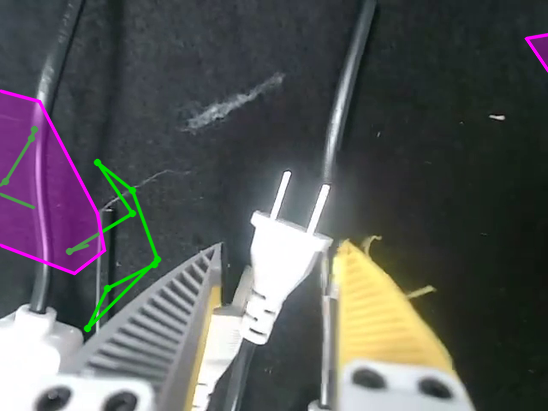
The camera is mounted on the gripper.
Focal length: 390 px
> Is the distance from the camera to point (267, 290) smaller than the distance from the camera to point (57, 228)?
Yes.
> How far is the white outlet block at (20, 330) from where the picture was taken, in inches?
5.1
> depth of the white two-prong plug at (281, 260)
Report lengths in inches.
4.4
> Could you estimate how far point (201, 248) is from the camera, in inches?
5.2
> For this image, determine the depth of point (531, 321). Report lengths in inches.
4.9
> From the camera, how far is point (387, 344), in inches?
3.4
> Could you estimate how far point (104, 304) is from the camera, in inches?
5.5
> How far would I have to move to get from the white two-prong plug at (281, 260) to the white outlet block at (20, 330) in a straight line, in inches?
3.6
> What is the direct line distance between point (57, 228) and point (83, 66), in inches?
2.2
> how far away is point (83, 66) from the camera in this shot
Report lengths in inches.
4.9
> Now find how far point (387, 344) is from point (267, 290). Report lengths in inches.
1.5
